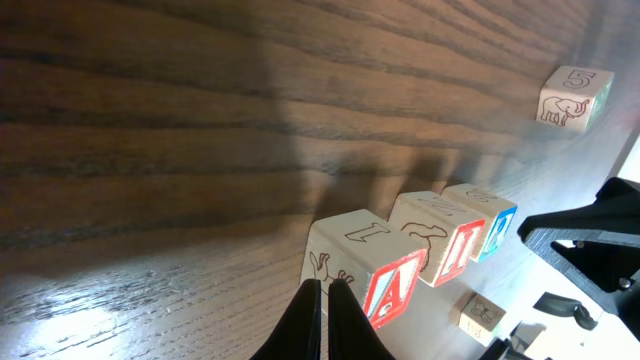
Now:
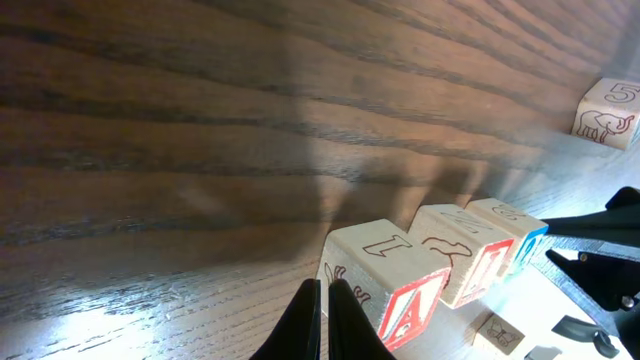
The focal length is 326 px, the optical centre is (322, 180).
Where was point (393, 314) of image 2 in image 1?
[375, 294]
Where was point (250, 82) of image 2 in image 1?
[234, 88]
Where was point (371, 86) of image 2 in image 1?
[345, 85]
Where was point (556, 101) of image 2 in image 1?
[519, 90]
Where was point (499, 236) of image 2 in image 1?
[472, 217]
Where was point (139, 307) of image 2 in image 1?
[141, 302]
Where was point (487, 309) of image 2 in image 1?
[470, 289]
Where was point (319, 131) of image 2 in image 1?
[300, 129]
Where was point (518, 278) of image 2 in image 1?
[496, 257]
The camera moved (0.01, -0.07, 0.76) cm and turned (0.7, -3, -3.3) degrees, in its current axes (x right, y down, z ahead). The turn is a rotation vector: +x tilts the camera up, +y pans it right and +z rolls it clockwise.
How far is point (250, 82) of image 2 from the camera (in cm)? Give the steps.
Same point in image 1: (234, 88)
Lens distortion: small
Without the rotation = (234, 88) rotated by (-0.7, 3, 3.3) degrees = (258, 89)
Disparity in x = 258 − 250 = 8 px, too small to triangulate
Depth by eye ≈ 7.0 cm
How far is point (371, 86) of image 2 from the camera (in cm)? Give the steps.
Same point in image 1: (345, 85)
Lens distortion: small
Without the rotation = (345, 85) rotated by (-0.7, 3, 3.3) degrees = (367, 91)
Disparity in y = 91 − 86 = 5 px, too small to triangulate
Depth by eye ≈ 9.1 cm
